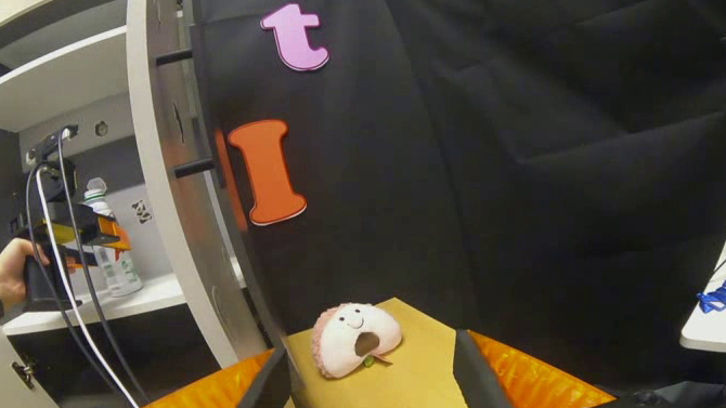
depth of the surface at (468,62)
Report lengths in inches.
37.7 inches from the camera.
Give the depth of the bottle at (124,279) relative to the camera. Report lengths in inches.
Around 19.4 inches.
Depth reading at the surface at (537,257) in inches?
It's 34.7 inches away.
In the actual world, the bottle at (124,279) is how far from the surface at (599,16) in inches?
I'd say 46.7 inches.
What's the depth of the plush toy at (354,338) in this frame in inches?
27.3 inches, roughly.
